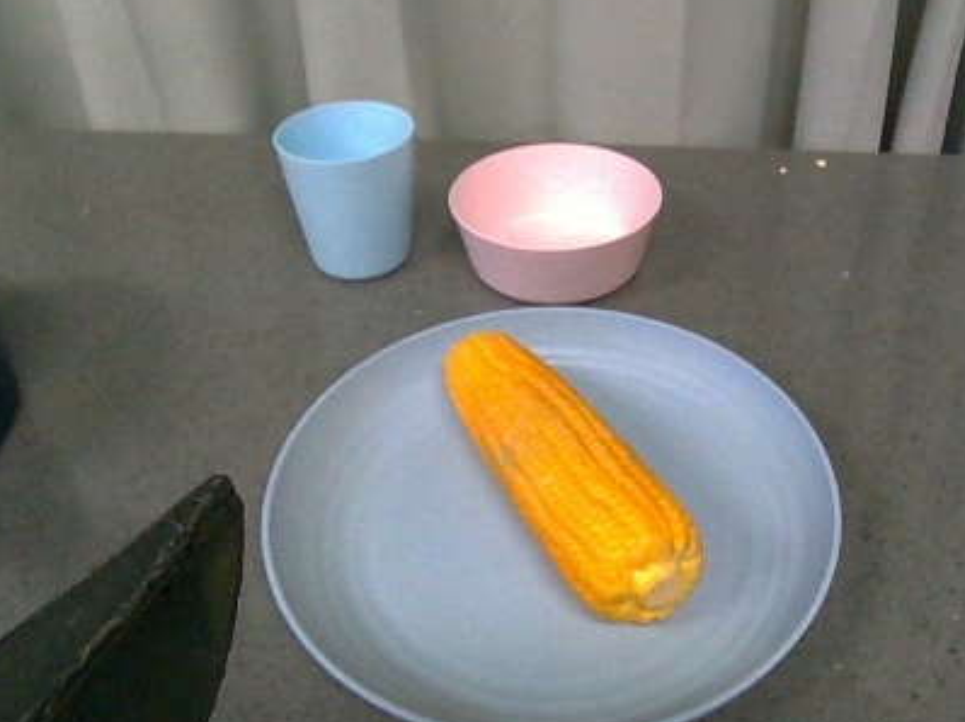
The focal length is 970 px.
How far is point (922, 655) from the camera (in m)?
0.351
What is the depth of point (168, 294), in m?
0.551
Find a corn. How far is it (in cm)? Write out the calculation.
Pixel: (570, 473)
Edges: (520, 512), (619, 438)
Size in the image = √((619 - 520)² + (512 - 438)²) = 124 px
Real size ≈ 4.7 cm
Depth = focal length × real size / size in the image = 970 × 4.7 / 124 = 36.8 cm
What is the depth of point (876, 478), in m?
0.426
